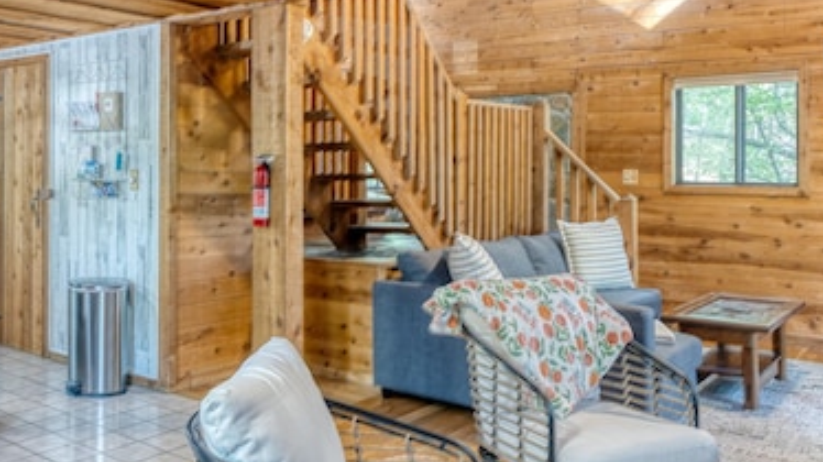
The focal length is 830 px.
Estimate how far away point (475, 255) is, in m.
4.398
